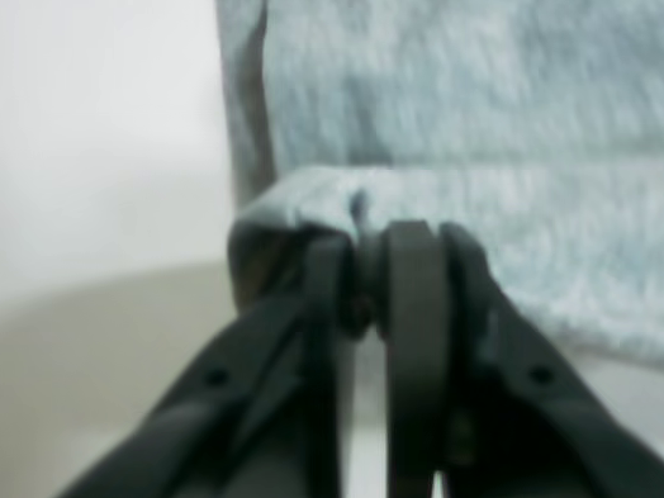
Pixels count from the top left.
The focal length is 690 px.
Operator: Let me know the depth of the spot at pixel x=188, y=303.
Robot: The camera is 20.4 cm from the spot at pixel x=188, y=303.
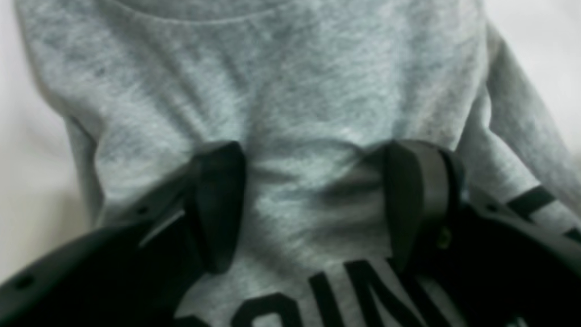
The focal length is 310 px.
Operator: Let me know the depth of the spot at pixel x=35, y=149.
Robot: The camera is 11.7 cm from the spot at pixel x=35, y=149.
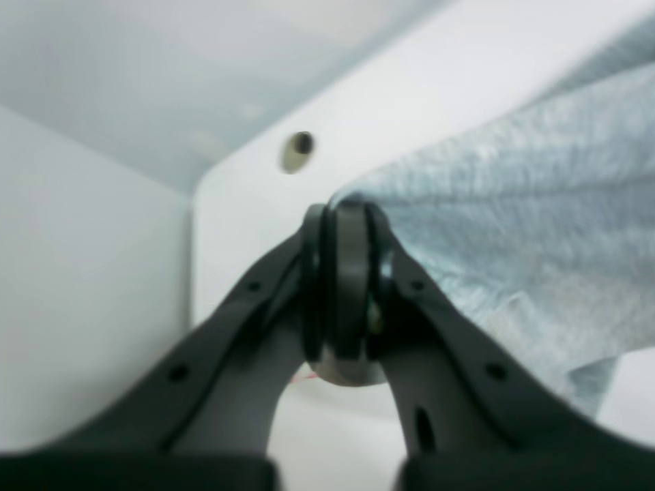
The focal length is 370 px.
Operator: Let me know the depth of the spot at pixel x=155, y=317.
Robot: The camera is 64.5 cm from the spot at pixel x=155, y=317.
